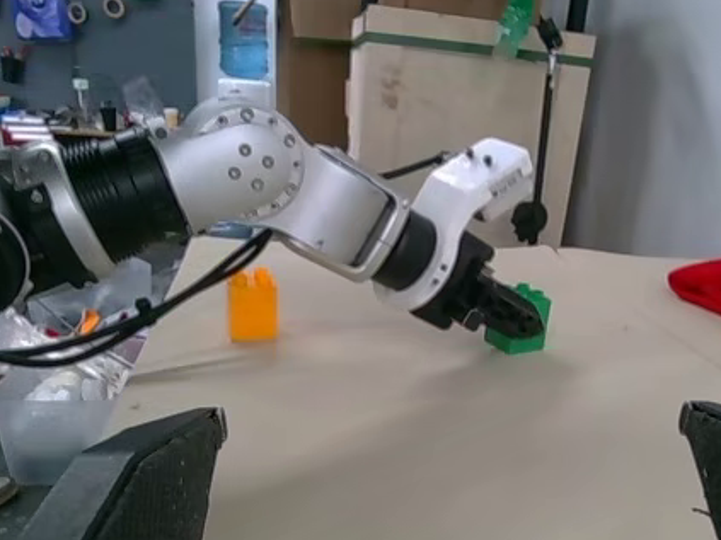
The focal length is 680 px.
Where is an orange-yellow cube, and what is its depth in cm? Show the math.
Location: (253, 302)
Endpoints: (227, 304), (278, 304)
Size in pixels = 278 - 227 = 51 px
Physical size: about 3.3 cm
Distance from the camera = focal length * physical size / size in pixels = 680 * 3.3 / 51 = 44.0 cm
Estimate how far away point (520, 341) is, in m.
0.470
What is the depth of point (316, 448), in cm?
33.4
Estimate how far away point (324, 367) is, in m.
0.428
